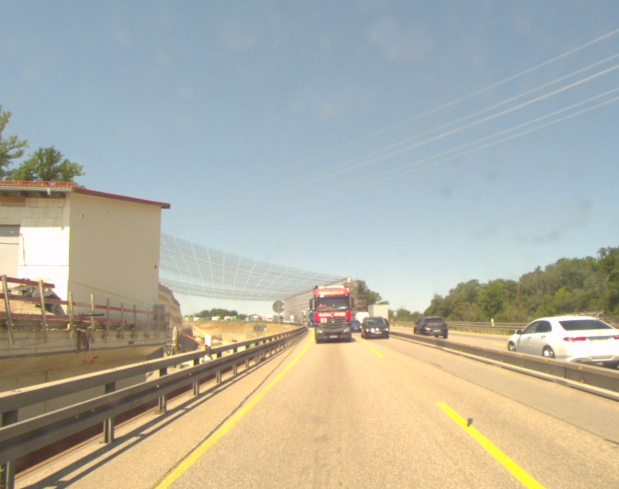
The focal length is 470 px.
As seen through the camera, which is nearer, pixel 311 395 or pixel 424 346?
pixel 311 395

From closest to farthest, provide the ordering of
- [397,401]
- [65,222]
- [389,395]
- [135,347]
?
[397,401], [389,395], [65,222], [135,347]

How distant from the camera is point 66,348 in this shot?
16.5 meters

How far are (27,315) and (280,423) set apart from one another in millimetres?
11807

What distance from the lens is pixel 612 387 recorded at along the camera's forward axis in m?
7.38

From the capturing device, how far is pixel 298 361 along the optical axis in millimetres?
18268

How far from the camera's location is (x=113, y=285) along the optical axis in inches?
865

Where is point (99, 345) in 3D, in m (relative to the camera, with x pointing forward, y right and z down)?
(19.00, -8.26, 4.12)

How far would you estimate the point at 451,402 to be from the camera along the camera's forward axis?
332 inches

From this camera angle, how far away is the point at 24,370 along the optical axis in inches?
595

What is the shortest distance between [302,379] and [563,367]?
6.81 metres

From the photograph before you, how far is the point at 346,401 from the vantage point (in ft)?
29.6

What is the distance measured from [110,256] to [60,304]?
5.69 metres

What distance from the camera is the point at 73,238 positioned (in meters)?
18.7

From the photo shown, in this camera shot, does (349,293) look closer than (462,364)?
No

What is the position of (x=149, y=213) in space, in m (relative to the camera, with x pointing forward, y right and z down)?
(27.14, -8.61, -1.50)

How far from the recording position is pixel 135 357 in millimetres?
24642

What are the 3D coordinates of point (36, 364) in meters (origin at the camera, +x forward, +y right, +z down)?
(15.16, -8.59, 3.87)

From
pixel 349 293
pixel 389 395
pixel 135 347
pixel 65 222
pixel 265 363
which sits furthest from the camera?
pixel 349 293

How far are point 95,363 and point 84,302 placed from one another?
3.01m

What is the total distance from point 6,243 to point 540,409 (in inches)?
743

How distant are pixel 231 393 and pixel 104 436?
493cm

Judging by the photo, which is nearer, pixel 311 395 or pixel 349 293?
pixel 311 395
